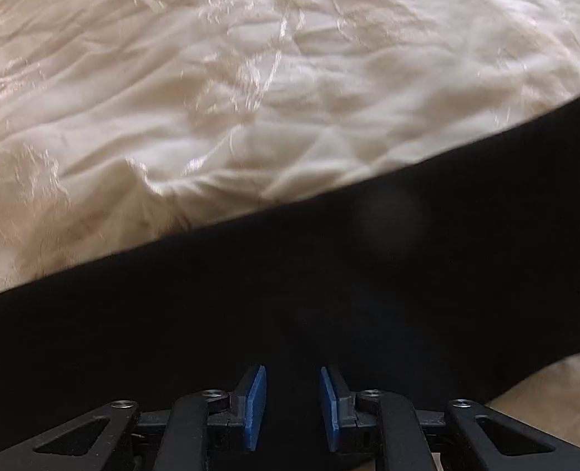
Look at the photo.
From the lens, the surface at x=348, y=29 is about twenty-three centimetres away.
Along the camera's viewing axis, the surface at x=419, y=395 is fourteen centimetres out.
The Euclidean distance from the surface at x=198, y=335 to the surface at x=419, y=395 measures nine centimetres.
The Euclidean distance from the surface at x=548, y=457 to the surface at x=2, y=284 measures twenty-three centimetres.
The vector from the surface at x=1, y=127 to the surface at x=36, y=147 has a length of four centimetres.
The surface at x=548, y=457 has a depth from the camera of six centimetres.
